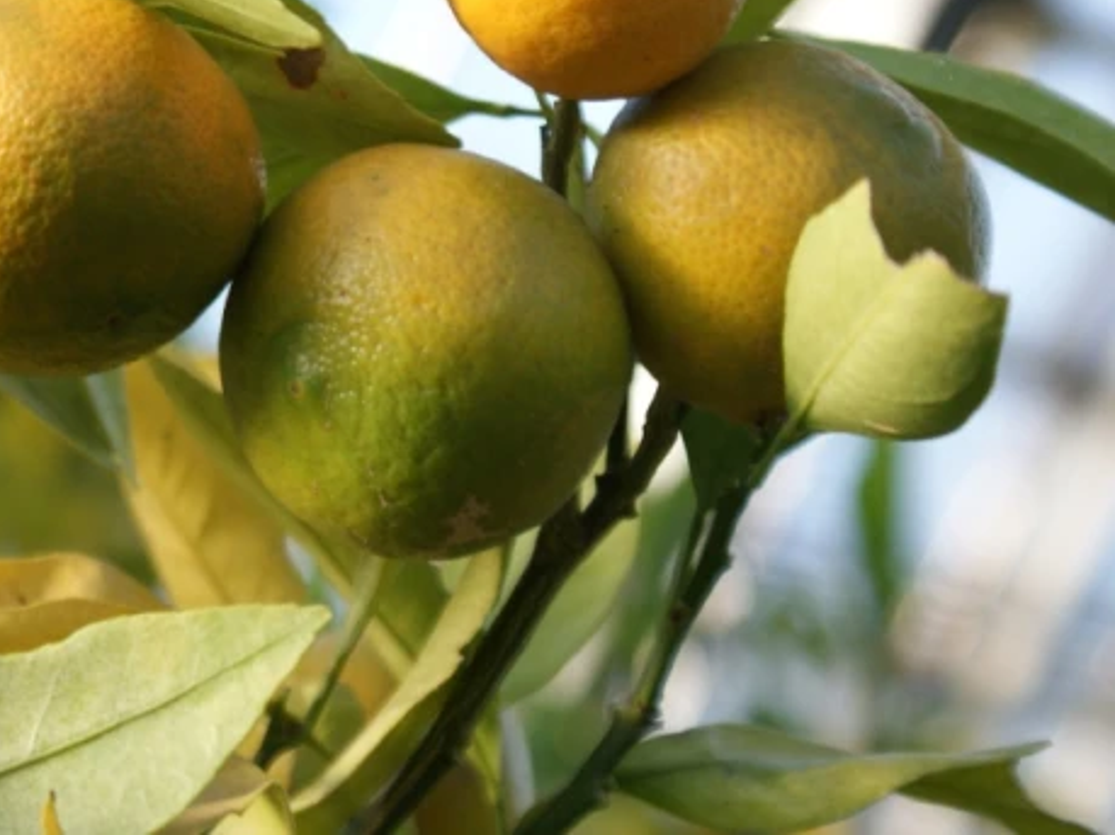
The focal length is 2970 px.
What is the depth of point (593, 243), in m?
0.302
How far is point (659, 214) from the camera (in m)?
0.298
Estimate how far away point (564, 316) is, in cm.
29.2
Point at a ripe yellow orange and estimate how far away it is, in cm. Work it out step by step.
Location: (426, 353)
Opposite edges: (406, 144), (440, 557)
Size in the image = √((440 - 406)² + (557 - 144)²) = 414 px
Actual size ≈ 4.1 cm
Distance from the camera = focal length · actual size / size in the image = 2970 · 4.1 / 414 = 29.4 cm
